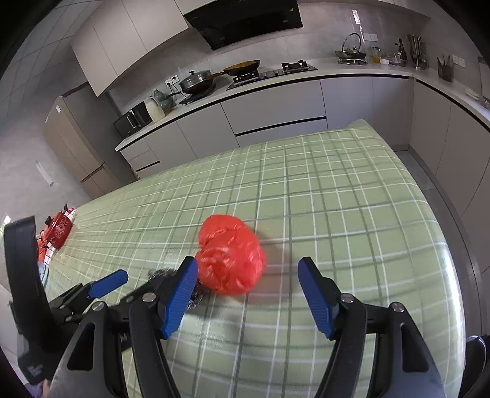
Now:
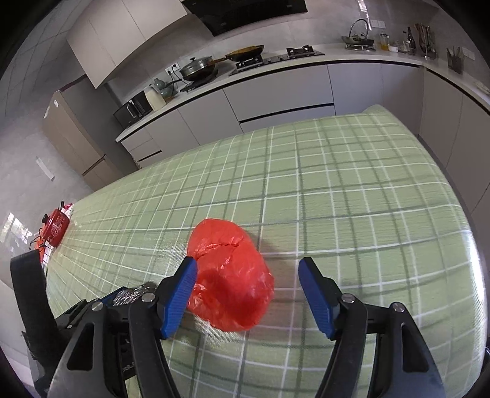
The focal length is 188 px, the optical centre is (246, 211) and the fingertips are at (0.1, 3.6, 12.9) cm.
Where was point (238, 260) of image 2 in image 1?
[239, 244]
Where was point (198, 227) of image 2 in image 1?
[206, 221]
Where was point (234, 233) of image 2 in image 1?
[236, 223]
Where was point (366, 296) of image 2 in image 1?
[337, 270]
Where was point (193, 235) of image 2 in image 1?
[202, 228]
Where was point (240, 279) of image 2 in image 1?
[240, 259]
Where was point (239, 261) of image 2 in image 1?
[240, 245]
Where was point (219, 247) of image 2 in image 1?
[225, 232]
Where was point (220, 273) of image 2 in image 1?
[225, 253]
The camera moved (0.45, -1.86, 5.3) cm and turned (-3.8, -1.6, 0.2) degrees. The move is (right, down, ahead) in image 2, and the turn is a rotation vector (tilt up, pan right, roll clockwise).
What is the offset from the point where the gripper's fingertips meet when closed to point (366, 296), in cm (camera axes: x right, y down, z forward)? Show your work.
Match in image 1: (337, 270)
Lens distortion: too large to triangulate
Depth ≈ 11.2 cm
Right of the camera ≈ 9.2 cm
Down from the camera ≈ 6.5 cm
From the fingertips = (right, down, depth) − fingertips = (9.2, 6.5, 11.2) − (0.1, 3.6, 12.9) = (9.1, 2.9, -1.7) cm
Between the fingers? no
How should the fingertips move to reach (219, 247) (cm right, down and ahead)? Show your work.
Match in image 1: (225, 232)
Lens distortion: small
With the camera's turn undone = (225, 232) rotated by (3.8, 1.6, -0.2) degrees = (230, 219)
Shift in y = 219 − 247 = -28 px
Pixels from centre = 219 − 211 = 8 px
Depth = (focal length × move down − pixels from centre × move ahead) ÷ shift = (188 × (-1.86) − 8 × 5.3) ÷ (-28) = (-349.68 − 42.4) ÷ (-28) = -392.08 ÷ (-28) = 14.0 cm
Right of the camera = (x − centre x) × depth ÷ focal length = (219 − 246) × 14.0 ÷ 188 = -2.0 cm
Down from the camera = (y − centre y) × depth ÷ focal length = (247 − 211) × 14.0 ÷ 188 = 2.7 cm
From the fingertips = (right, down, depth) − fingertips = (-2.0, 2.7, 14.0) − (0.1, 3.6, 12.9) = (-2.1, -0.9, 1.1) cm
Between the fingers? maybe
